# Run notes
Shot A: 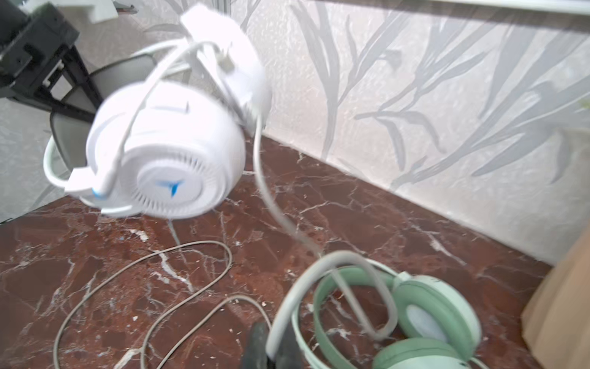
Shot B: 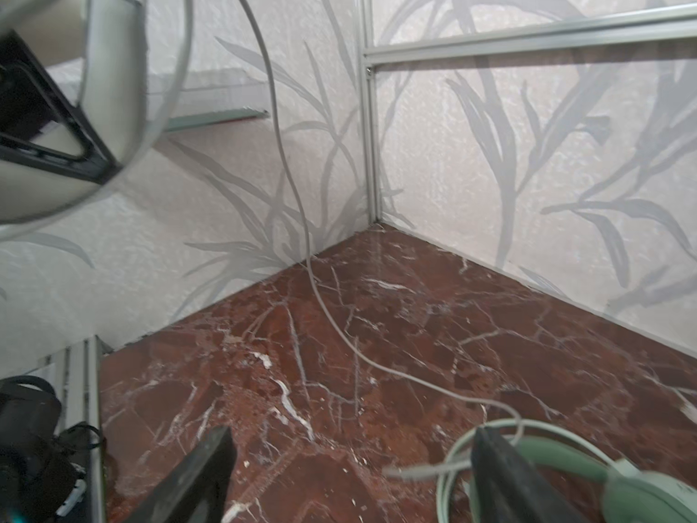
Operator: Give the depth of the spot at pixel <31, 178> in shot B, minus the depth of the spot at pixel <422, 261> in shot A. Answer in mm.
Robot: -339
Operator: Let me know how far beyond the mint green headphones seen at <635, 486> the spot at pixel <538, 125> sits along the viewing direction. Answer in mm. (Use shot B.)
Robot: 270
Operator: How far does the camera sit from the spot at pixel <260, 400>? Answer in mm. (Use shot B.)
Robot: 460
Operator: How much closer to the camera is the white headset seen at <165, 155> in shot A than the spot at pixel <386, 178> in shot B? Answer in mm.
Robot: 738
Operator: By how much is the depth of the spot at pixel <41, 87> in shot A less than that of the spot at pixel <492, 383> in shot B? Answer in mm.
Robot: 233
